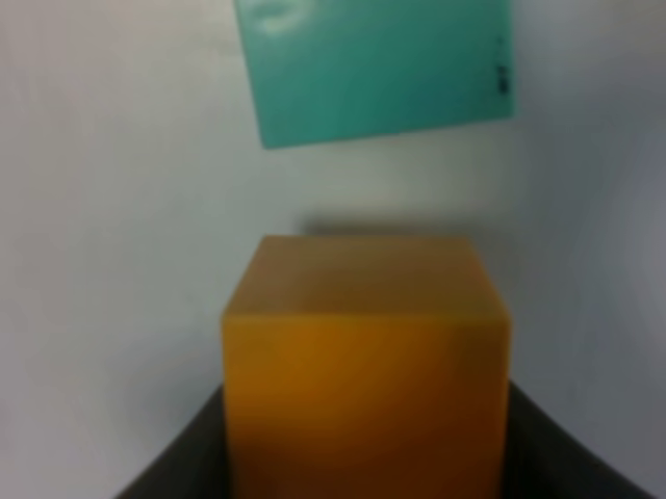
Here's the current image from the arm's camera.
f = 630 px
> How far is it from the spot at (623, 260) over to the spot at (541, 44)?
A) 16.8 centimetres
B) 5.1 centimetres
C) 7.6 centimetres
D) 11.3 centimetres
B)
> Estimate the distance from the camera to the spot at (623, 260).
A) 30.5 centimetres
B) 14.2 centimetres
B)
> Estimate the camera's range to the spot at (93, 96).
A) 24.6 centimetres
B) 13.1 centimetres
B)
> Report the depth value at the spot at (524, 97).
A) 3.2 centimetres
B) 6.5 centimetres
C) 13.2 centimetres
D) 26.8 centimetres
C)
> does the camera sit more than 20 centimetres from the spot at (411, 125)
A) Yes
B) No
B)
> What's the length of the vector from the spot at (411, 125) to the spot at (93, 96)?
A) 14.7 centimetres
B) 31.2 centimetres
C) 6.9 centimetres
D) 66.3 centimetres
C)
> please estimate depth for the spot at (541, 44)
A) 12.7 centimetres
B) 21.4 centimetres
A)
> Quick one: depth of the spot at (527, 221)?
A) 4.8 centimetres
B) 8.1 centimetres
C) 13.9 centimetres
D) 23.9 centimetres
C)
